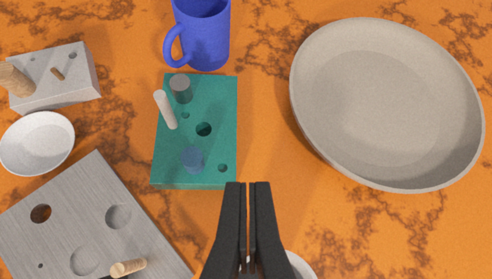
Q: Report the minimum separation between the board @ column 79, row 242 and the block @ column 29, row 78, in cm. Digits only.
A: 8.0
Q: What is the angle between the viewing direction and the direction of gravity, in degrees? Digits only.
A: 22
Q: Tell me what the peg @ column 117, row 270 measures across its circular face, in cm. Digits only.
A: 1.1
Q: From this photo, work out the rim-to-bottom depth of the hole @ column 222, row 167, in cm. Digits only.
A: 0.7
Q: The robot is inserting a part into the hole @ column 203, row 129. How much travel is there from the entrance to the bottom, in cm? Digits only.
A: 2.4
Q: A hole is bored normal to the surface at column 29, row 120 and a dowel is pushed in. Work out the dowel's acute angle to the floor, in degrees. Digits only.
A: 34
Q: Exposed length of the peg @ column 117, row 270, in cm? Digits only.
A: 6.3
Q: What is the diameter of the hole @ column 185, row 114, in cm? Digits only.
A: 1.0
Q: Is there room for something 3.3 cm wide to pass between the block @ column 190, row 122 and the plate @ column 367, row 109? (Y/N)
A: Y
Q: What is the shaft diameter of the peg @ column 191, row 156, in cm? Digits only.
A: 2.2
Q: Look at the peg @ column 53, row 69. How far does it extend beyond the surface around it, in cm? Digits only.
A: 1.8
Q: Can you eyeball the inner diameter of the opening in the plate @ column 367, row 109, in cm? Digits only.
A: 25.8
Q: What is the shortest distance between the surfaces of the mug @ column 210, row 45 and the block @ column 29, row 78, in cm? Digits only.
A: 9.6
